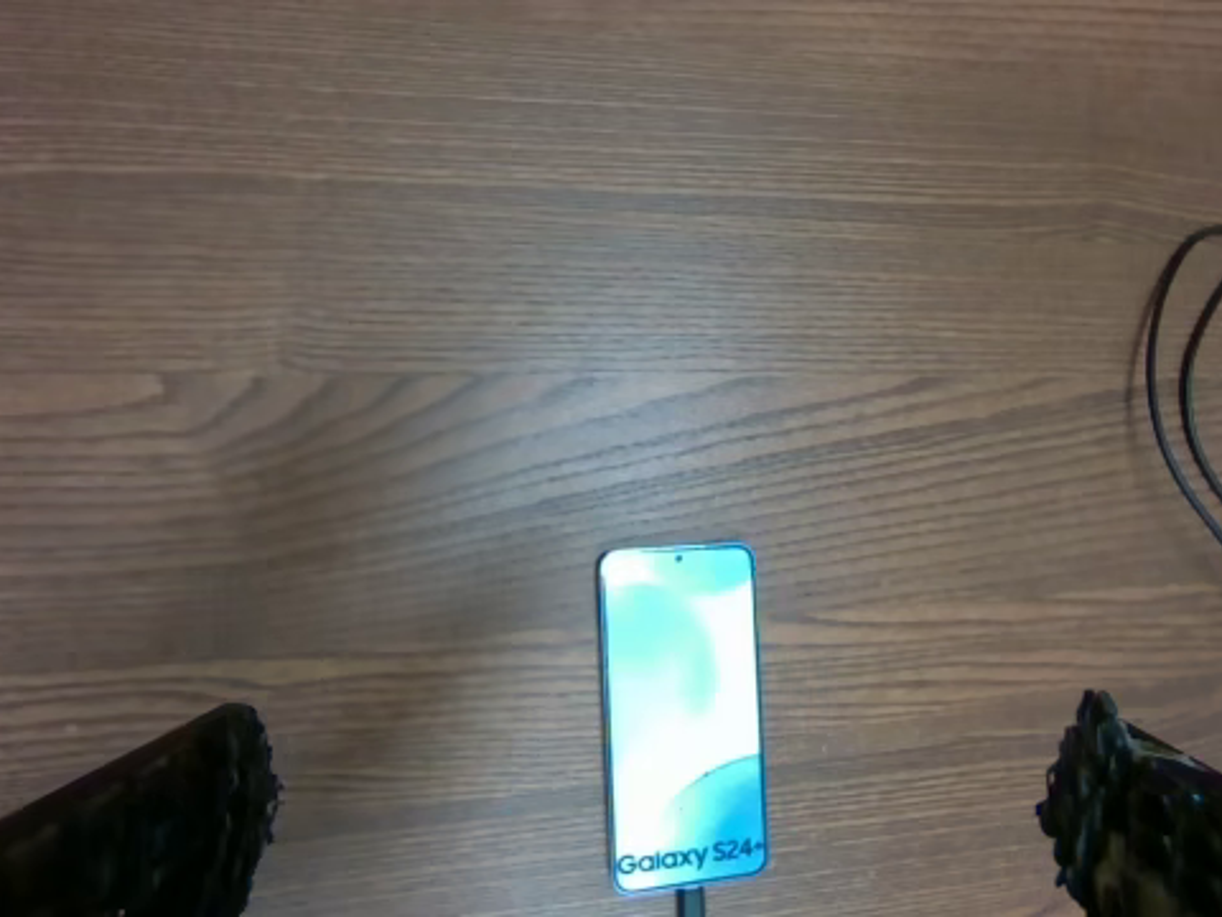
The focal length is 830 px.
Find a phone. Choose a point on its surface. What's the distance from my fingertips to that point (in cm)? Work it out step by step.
Where the fingertips would meet: at (668, 753), depth ≈ 9.5 cm
Phone: at (678, 589), depth ≈ 39.2 cm
Ahead = object depth - fingertip depth = 39.2 - 9.5 = 29.7 cm
Right of the fingertips ≈ 0.2 cm
Down from the fingertips ≈ 2.7 cm
Total distance = sqrt(ahead^2 + right^2 + down^2) = sqrt(29.7^2 + 0.2^2 + 2.7^2) = 29.8 cm
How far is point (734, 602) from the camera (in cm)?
39.8
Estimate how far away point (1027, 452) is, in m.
0.454
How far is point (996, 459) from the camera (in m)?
0.449
